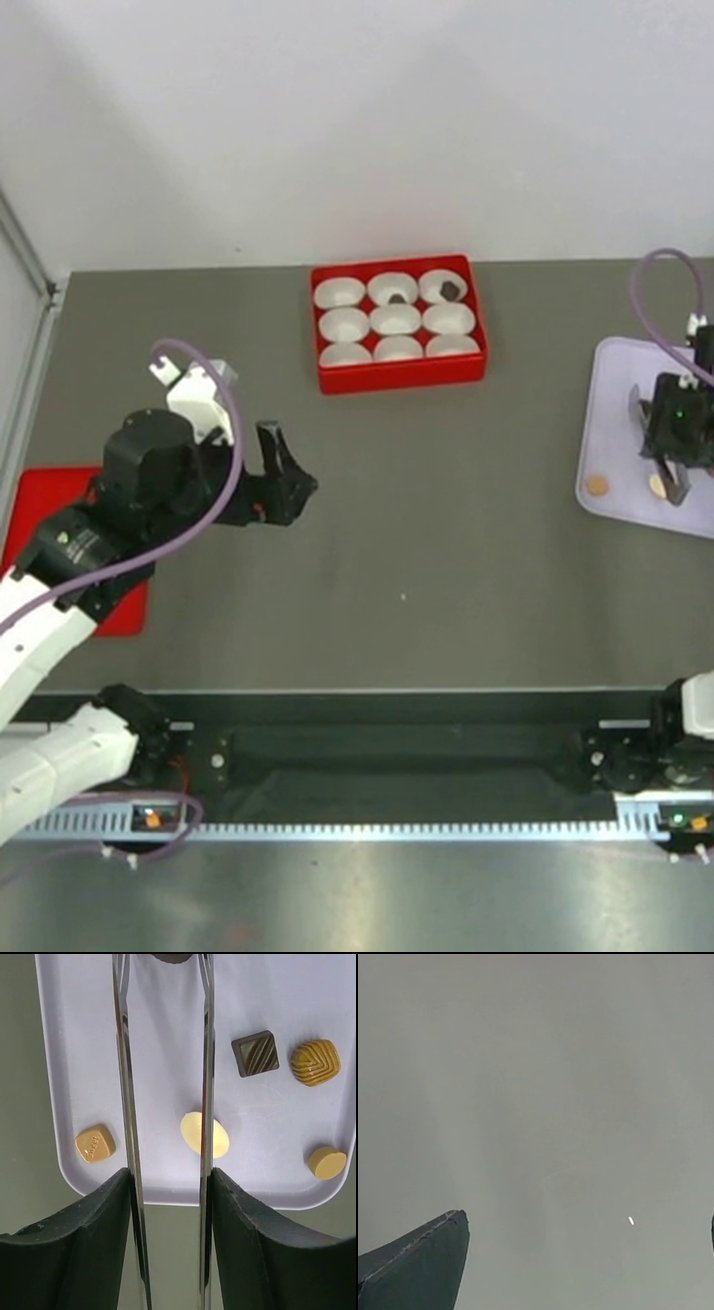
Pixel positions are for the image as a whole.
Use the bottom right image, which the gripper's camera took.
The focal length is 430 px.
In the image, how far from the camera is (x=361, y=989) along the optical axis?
375mm

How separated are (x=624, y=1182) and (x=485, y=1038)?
0.603 feet

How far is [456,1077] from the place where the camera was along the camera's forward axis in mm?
380

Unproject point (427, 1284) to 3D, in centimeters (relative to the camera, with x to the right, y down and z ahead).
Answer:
(-2.9, 4.1, 11.5)

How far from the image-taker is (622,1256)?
38.6 cm

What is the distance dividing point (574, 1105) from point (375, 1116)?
170 millimetres

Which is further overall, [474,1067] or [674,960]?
[674,960]

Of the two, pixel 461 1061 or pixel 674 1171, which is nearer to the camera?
pixel 461 1061

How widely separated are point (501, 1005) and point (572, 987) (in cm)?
7.6

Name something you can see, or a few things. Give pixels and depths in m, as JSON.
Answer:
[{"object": "bare table", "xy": [558, 1066], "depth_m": 0.407}]

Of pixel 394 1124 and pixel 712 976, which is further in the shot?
pixel 712 976

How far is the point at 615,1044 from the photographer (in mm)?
428

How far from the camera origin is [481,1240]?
1.173 feet

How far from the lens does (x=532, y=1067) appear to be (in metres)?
0.400

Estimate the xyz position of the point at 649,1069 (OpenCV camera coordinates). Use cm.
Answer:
(11.6, -6.4, 43.3)

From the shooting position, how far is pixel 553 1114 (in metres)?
0.396

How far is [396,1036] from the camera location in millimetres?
374

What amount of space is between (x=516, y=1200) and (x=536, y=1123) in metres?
0.072
